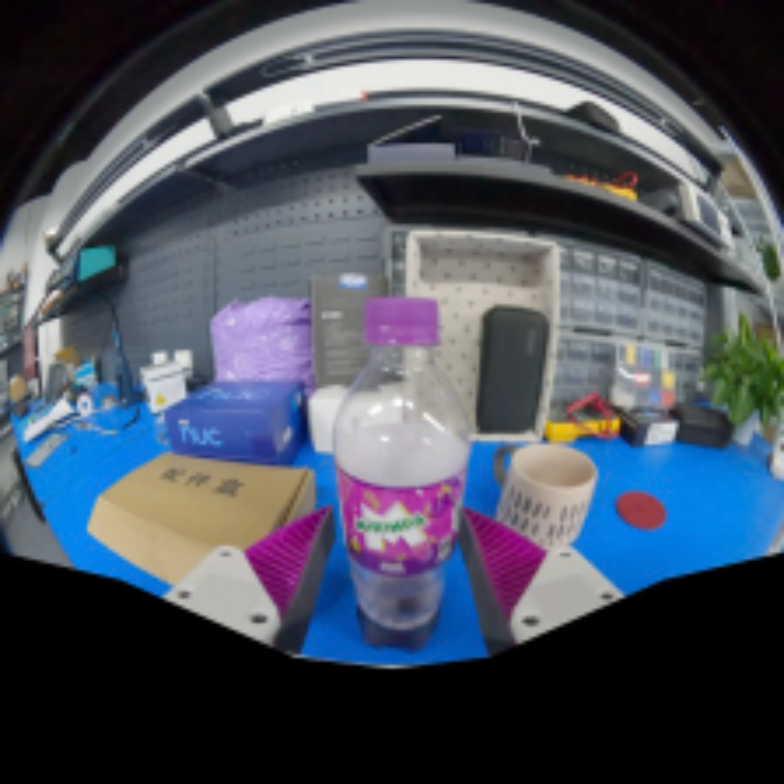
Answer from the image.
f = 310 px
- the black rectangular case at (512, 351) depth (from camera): 46 centimetres
